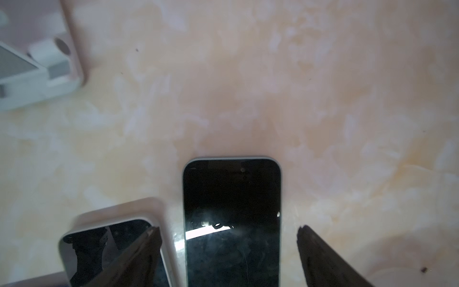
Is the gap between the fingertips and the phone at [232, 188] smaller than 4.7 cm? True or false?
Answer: true
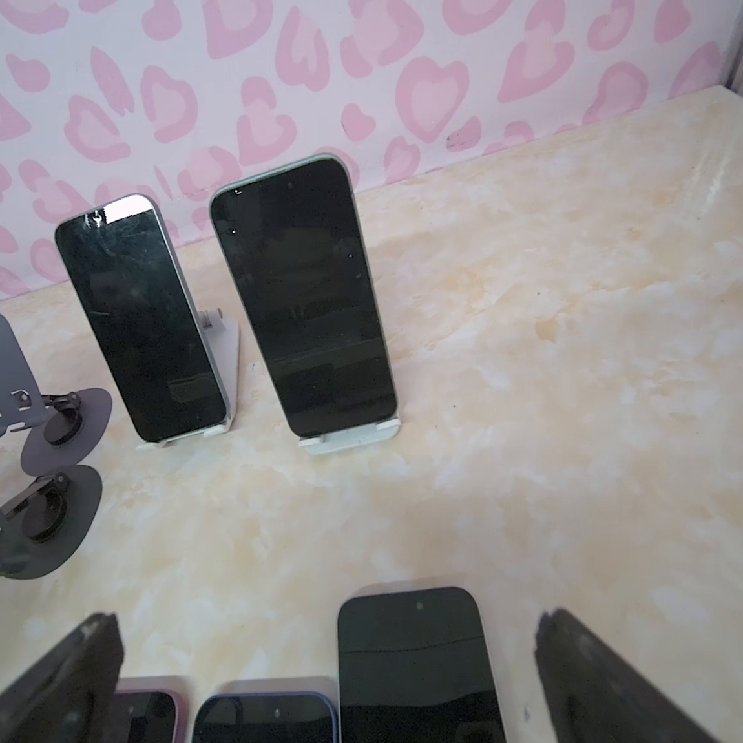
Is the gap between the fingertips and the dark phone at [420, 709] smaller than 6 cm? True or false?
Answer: false
